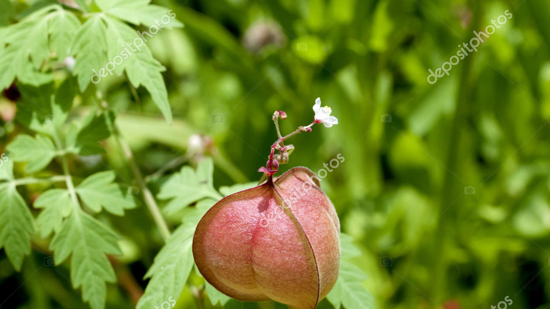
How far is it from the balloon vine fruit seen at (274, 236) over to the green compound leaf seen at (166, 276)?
Around 2.7 cm
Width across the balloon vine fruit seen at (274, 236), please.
Around 2.7 cm
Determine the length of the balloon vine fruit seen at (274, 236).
Around 4.1 cm
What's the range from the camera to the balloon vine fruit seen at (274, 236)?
Around 16.6 cm
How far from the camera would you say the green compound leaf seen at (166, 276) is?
Around 18.0 cm
